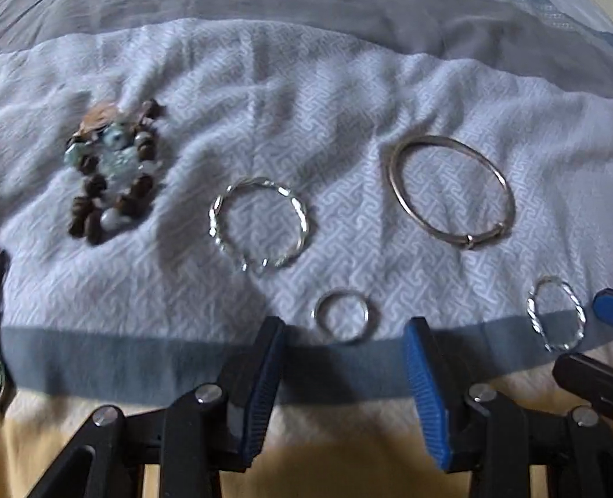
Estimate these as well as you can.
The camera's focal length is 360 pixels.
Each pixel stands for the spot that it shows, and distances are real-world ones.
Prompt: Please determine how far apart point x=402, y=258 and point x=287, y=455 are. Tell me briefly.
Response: The distance is about 86 mm.

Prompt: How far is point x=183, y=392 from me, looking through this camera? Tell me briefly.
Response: It's 101 mm away.

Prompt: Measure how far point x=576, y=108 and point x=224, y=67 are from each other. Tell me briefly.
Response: Best guess: 263 mm.

